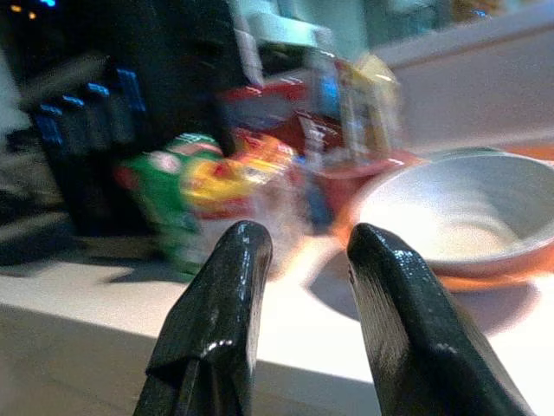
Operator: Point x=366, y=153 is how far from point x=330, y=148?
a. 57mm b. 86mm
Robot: a. 57mm
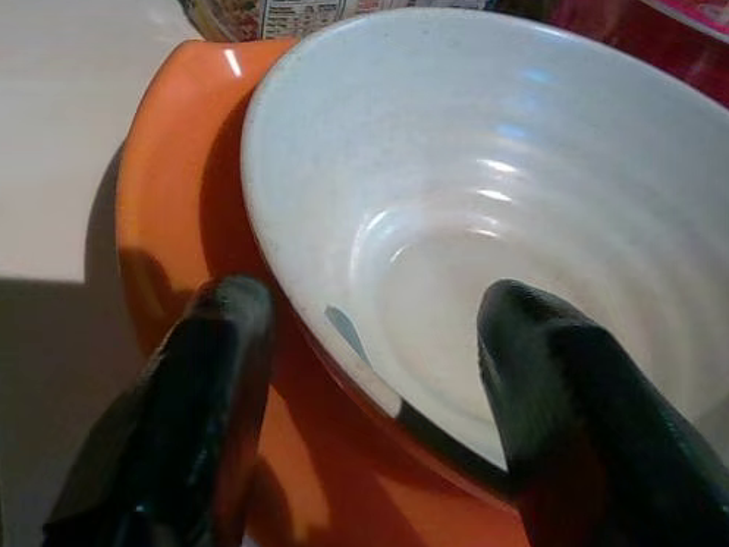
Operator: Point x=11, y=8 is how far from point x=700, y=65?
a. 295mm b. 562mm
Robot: a. 295mm
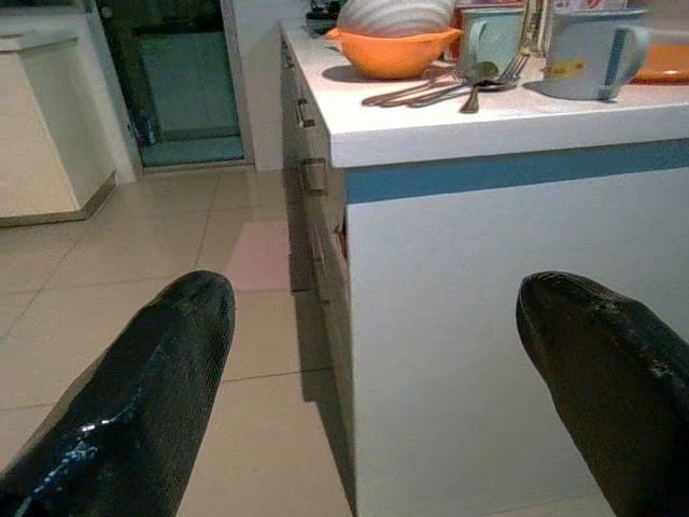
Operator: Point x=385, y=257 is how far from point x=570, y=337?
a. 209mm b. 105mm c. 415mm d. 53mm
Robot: c. 415mm
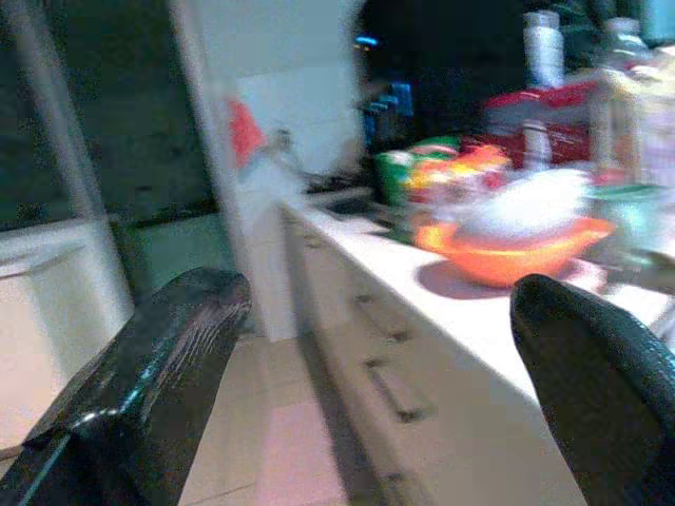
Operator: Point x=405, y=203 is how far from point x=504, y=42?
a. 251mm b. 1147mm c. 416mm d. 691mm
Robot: c. 416mm
